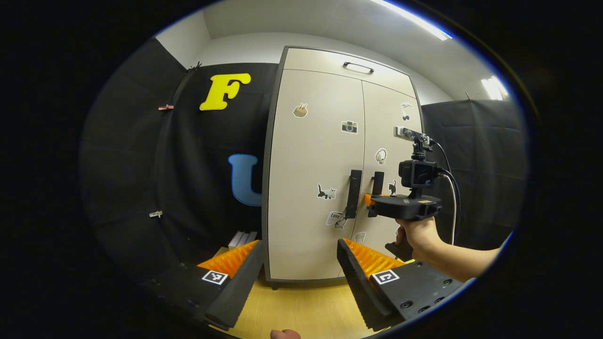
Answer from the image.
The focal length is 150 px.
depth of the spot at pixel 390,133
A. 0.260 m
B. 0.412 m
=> B
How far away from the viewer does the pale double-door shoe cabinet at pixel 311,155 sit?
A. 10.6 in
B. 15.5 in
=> B
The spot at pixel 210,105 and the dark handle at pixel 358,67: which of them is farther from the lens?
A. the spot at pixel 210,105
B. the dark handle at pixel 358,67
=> A
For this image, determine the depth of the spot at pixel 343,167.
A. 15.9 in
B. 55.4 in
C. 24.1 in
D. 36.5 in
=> A
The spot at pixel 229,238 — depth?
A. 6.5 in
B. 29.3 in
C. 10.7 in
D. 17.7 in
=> B
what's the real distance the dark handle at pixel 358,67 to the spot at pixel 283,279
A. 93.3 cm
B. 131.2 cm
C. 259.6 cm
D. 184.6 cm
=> A
